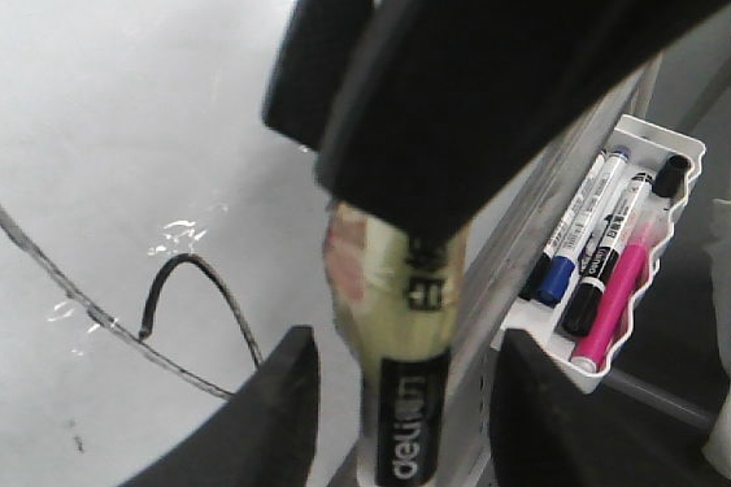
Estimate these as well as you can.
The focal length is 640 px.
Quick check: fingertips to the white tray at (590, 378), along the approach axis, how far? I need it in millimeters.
199 millimeters
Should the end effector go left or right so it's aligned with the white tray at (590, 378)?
right
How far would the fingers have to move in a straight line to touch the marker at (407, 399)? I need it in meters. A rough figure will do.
0.02 meters
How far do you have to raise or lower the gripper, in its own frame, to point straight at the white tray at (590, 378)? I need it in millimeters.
down: 150 millimeters
